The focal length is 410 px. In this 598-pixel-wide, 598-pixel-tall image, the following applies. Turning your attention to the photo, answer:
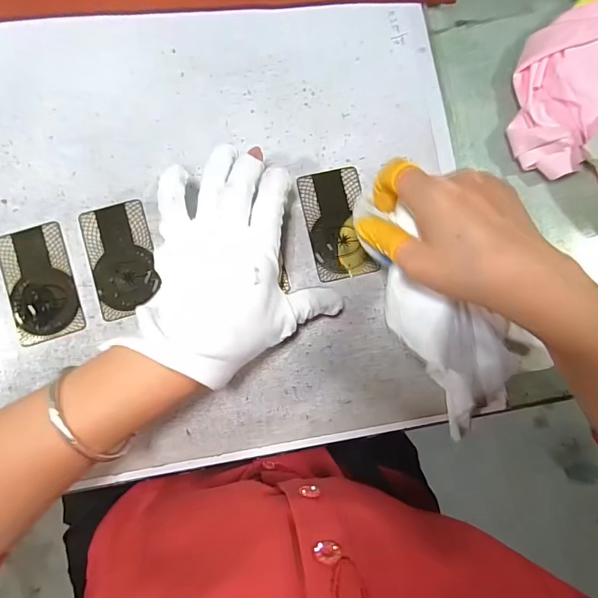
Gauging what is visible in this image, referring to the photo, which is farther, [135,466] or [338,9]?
[338,9]

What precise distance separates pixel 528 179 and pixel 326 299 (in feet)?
0.666

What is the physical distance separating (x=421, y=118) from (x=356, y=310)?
0.168m

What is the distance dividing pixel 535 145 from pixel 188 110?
10.85 inches

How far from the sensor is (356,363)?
1.006ft

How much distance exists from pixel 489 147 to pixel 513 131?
20mm

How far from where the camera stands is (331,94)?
0.330 m

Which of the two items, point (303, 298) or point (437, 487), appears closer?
point (303, 298)

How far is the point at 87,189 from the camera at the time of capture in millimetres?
314

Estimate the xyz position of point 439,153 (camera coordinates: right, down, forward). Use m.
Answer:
(0.114, -0.119, 0.330)

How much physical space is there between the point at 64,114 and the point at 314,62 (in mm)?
204

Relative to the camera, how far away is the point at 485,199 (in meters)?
0.219

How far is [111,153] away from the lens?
12.53 inches

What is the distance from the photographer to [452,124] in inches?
13.32

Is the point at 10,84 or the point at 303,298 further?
the point at 10,84

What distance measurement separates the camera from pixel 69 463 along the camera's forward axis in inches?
8.76

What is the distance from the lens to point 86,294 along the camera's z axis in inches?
12.07

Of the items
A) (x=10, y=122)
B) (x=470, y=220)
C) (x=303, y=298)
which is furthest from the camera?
(x=10, y=122)

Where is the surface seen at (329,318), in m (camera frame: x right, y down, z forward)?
(0.024, 0.015, 0.309)

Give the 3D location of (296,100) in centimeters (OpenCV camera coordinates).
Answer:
(-0.2, -16.1, 33.1)

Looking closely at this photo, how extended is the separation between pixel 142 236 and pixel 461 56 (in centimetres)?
30.7

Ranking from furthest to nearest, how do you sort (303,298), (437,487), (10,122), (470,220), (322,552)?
(437,487)
(10,122)
(303,298)
(470,220)
(322,552)

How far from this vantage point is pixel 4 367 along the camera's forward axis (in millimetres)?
300
